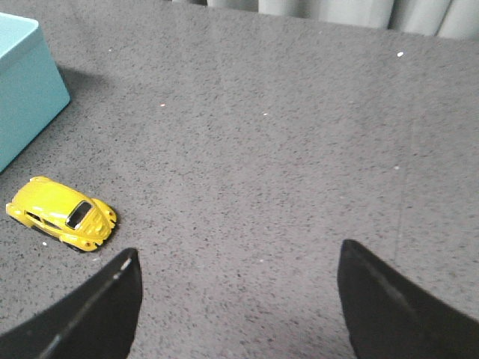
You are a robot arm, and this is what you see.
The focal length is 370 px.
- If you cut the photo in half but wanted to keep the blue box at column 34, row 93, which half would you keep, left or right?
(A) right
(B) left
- B
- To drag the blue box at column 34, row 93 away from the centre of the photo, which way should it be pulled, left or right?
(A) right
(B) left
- B
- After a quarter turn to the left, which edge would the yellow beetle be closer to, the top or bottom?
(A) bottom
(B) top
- A
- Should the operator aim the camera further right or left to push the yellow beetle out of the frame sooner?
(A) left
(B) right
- B
